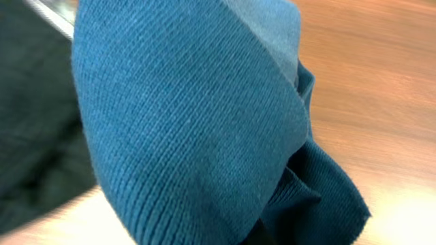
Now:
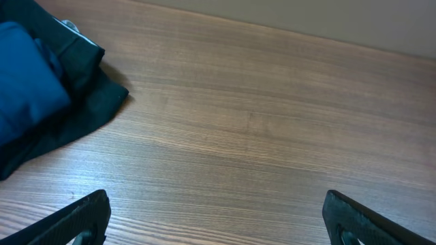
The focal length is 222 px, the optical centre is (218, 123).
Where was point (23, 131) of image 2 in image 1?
out of view
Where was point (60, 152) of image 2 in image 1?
[46, 223]
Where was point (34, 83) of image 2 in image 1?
out of view
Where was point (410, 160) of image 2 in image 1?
out of view
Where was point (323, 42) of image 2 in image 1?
out of view
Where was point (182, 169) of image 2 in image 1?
out of view
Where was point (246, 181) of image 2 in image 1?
out of view
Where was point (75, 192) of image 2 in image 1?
out of view
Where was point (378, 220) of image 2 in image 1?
on the gripper
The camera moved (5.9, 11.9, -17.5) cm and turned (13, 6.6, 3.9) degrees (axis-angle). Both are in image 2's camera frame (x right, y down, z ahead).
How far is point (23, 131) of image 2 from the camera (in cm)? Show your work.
In image 1: out of view, so can't triangulate
Depth ≈ 30.7 cm
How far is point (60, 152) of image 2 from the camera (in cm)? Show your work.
In image 1: (46, 223)
Lens distortion: small
With the camera's turn undone = (46, 223) rotated by (-13, -6.6, -3.9) degrees = (-22, 326)
Shift in y = 326 - 152 = 174 px
Pixels from centre = 326 - 123 = 203 px
Depth = (focal length · move down - pixels from centre · move ahead) / shift = (222 · 11.9 - 203 · (-17.5)) / 174 = (2641.8 - (-3552.5)) / 174 = 6194.3 / 174 = 35.6 cm
